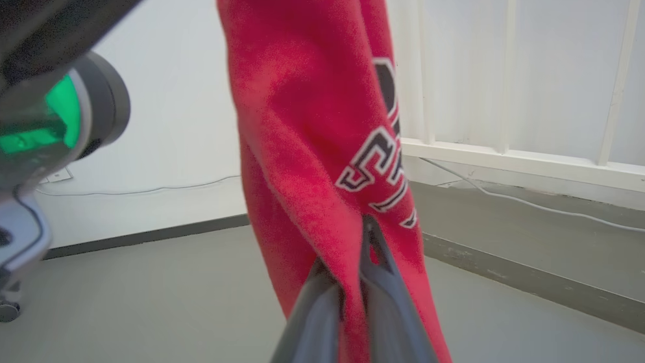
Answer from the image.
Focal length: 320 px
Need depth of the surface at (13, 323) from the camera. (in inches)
About 34.3 in.

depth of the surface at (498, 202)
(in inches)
About 33.3 in.

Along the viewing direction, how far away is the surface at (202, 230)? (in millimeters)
About 1122 mm.

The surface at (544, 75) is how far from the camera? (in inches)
About 30.7 in.

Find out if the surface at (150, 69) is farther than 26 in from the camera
Yes.

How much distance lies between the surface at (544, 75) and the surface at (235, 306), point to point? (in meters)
About 0.967 m.

